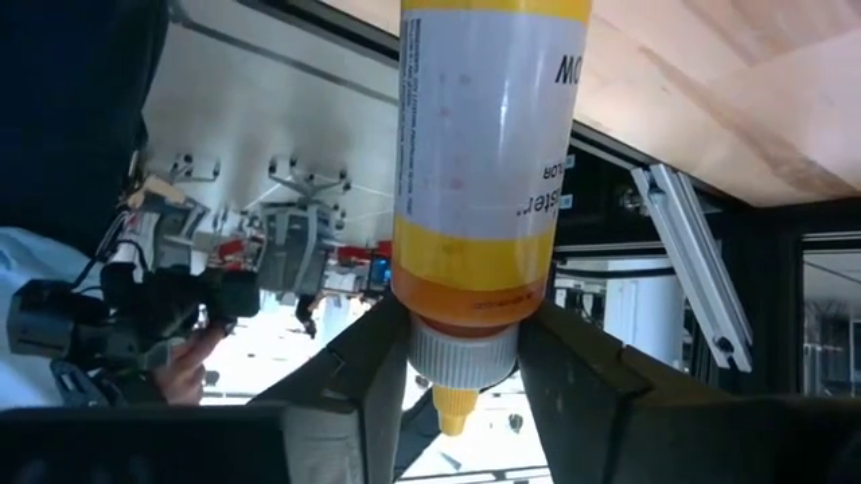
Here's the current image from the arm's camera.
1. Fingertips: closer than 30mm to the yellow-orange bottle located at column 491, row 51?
Nope.
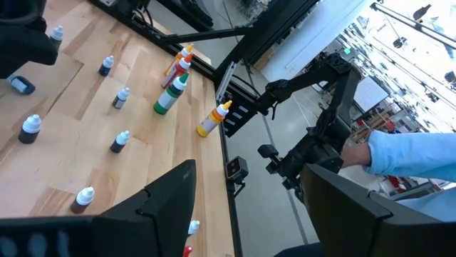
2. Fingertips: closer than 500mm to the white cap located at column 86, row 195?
Yep.
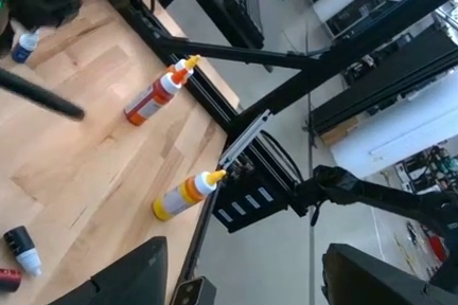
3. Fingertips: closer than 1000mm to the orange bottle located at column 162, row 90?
Yep.
